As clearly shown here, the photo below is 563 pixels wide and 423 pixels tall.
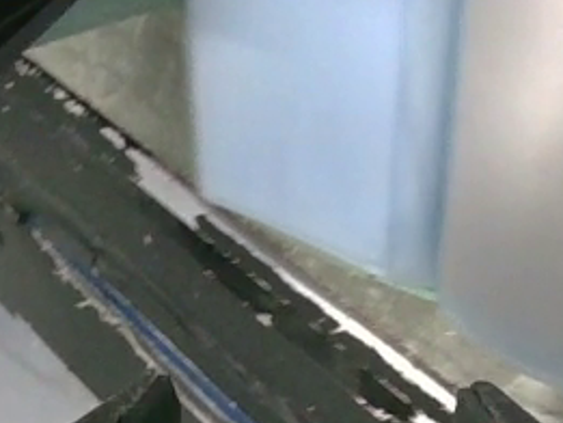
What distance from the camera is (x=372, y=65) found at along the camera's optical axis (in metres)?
0.16

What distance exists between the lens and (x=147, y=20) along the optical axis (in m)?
0.23

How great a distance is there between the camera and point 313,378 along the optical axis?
0.711ft

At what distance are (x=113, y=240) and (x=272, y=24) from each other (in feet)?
0.43

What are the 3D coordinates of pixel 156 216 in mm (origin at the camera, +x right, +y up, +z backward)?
(-36, -2, -253)

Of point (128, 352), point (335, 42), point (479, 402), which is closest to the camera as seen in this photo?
point (479, 402)

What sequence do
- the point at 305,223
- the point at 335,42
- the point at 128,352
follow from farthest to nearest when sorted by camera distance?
1. the point at 128,352
2. the point at 305,223
3. the point at 335,42

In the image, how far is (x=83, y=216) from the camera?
29.0 cm

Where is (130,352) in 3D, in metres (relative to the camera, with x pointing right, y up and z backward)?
(-0.050, -0.047, -0.284)

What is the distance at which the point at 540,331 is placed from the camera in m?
0.15

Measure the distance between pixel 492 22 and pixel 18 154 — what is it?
0.21 metres

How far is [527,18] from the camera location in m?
0.14

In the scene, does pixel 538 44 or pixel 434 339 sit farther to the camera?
pixel 434 339

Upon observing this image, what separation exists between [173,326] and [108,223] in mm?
40

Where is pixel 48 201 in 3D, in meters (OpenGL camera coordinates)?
(-0.081, 0.003, -0.305)

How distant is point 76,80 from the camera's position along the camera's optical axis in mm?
266

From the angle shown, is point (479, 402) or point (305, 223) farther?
point (305, 223)

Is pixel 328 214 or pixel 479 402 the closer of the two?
pixel 479 402

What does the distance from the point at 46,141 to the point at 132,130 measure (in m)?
0.06

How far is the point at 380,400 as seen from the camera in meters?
0.20

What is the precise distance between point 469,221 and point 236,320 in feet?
0.31

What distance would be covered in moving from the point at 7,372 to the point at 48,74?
0.586ft

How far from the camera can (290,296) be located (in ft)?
0.70
